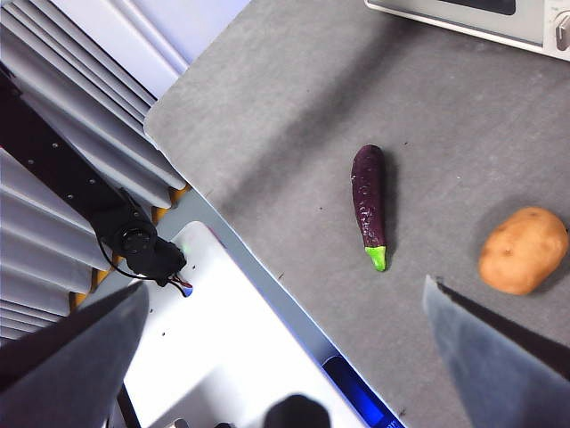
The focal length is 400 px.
If someone looked at this image through the back of the sheet, on which side of the potato would they see the eggplant, left or right?
A. right
B. left
A
If you packed items into a bag while scanning the picture left to right, would the eggplant go in after the potato?
A. yes
B. no
B
Ranking the objects by how close they appear to the image's bottom edge, closest first, does the eggplant rank above the potato?
A. no
B. yes
A
